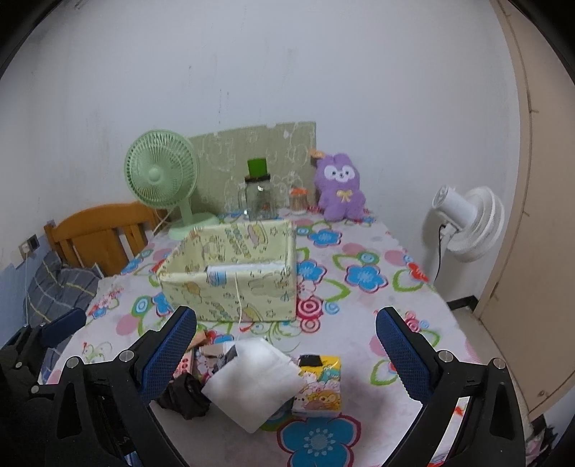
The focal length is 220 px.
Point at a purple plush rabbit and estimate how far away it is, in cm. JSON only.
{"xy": [342, 198], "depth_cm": 58.0}
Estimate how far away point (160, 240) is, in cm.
61.3
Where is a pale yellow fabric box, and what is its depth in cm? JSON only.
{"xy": [266, 244], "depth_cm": 40.6}
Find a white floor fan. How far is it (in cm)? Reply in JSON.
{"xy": [474, 218], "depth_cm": 53.2}
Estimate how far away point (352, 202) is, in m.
0.583
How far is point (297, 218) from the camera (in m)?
0.644
